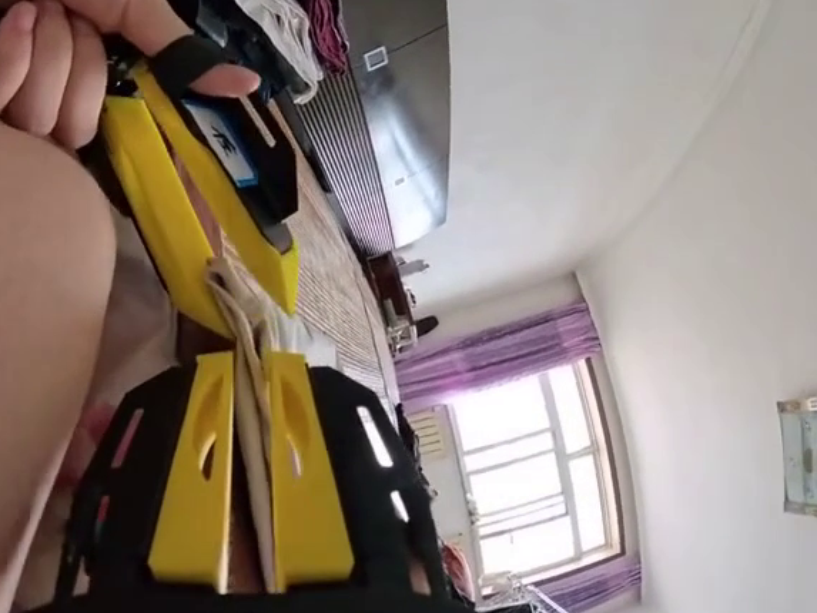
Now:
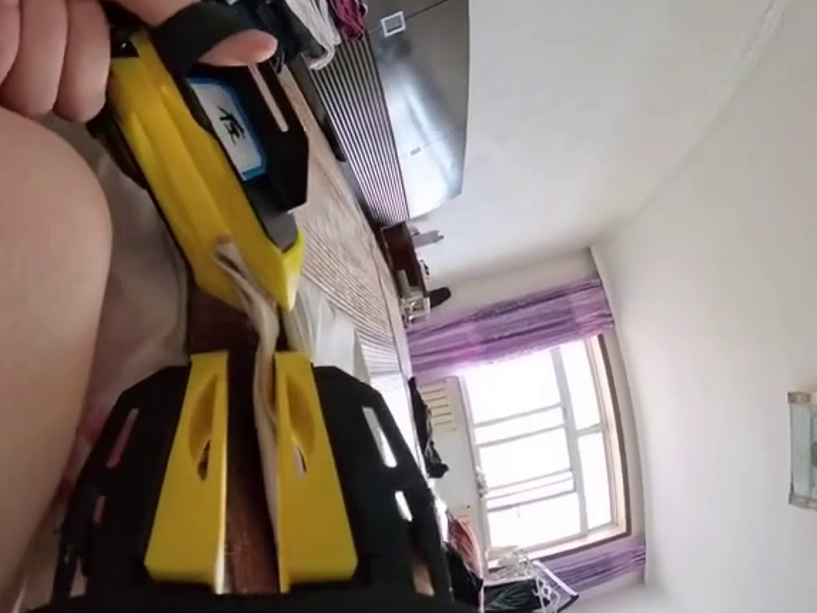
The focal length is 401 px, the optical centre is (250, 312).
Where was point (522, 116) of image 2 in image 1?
[503, 145]
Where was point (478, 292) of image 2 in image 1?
[465, 321]
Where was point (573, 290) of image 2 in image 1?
[560, 315]
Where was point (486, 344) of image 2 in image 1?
[474, 371]
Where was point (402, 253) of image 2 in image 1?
[389, 282]
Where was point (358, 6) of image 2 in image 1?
[340, 43]
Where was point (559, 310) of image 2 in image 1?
[546, 335]
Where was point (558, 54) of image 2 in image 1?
[536, 84]
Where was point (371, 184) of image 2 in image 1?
[356, 214]
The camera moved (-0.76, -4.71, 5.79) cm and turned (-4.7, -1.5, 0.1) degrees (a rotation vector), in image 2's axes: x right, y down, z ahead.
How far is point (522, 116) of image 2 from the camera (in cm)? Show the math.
Same point in image 1: (503, 145)
Lens distortion: too large to triangulate
Depth by eye ≈ 292.1 cm
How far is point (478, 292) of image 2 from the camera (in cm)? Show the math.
Same point in image 1: (465, 321)
Lens distortion: too large to triangulate
Depth by eye ≈ 671.4 cm
